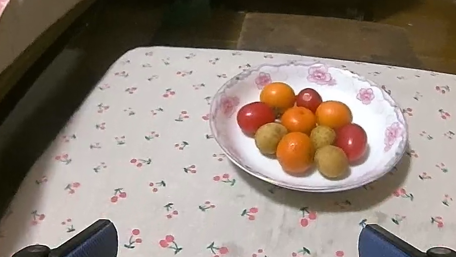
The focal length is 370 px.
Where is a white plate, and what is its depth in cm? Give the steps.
Pixel: (373, 109)
Edges: (210, 126), (406, 126)
Apparent size = 406 - 210 = 196 px
True size ≈ 18.2 cm
Distance = focal length · true size / apparent size = 370 · 18.2 / 196 = 34.4 cm
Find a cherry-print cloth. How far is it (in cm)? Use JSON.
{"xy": [220, 250], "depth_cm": 27.8}
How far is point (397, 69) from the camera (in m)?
0.445
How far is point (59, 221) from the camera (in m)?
0.289
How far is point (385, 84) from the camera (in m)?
0.426
